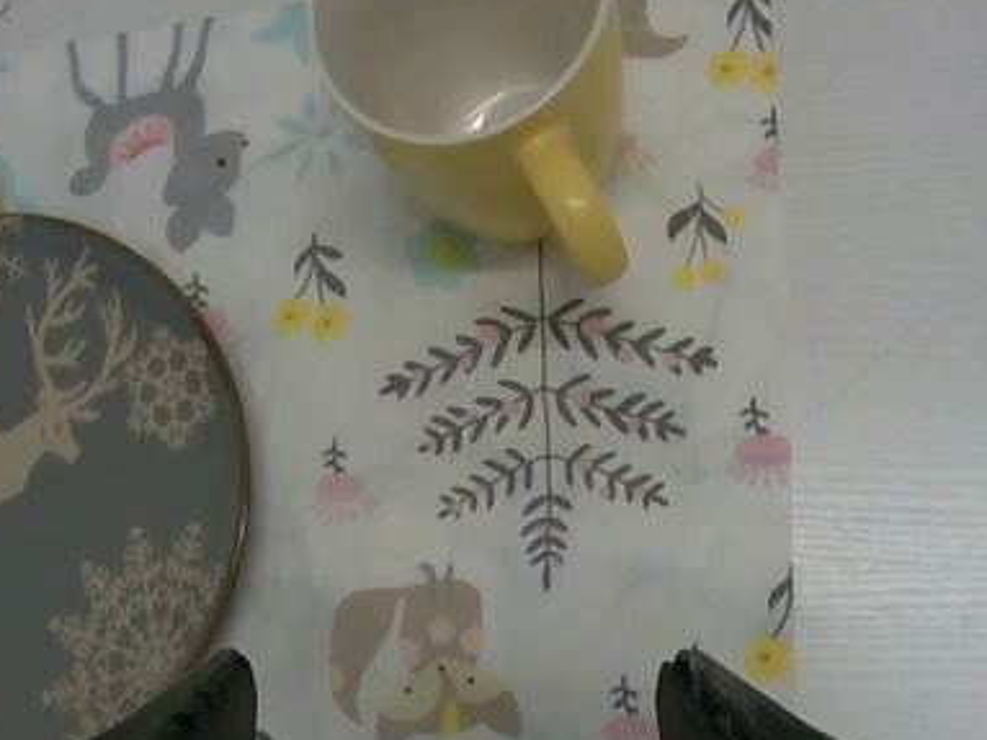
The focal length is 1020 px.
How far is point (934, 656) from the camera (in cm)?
30.6
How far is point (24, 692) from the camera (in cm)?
36.3
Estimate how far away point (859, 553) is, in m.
0.313
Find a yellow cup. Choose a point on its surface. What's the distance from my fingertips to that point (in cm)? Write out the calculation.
Where the fingertips would meet: pixel (455, 672), depth ≈ 14.9 cm
Yellow cup: pixel (465, 3), depth ≈ 30.2 cm
Forward = object depth - fingertip depth = 30.2 - 14.9 = 15.3 cm
Right of the fingertips ≈ 0.1 cm
Down from the fingertips ≈ -17.6 cm
Total distance = sqrt(forward^2 + right^2 + down^2) = sqrt(15.3^2 + 0.1^2 + (-17.6)^2) = 23.3 cm
